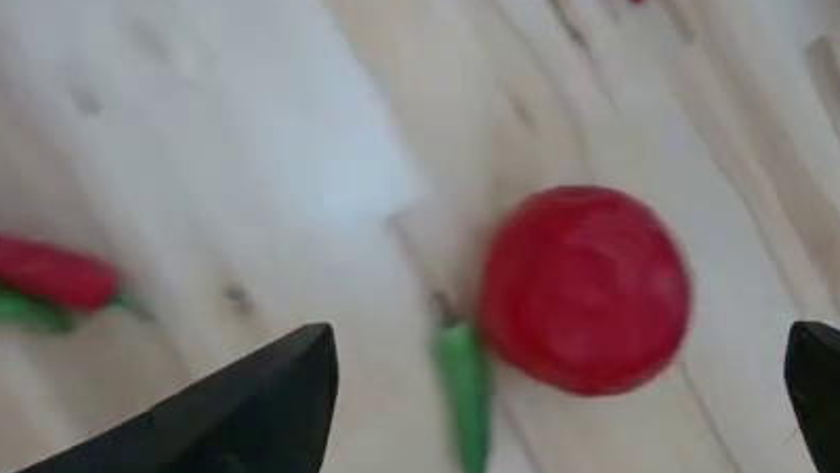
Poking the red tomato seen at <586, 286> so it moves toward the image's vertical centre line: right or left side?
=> right
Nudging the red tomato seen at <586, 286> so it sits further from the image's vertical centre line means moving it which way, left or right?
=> right
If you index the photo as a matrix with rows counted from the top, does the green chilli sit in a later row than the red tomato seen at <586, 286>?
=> yes
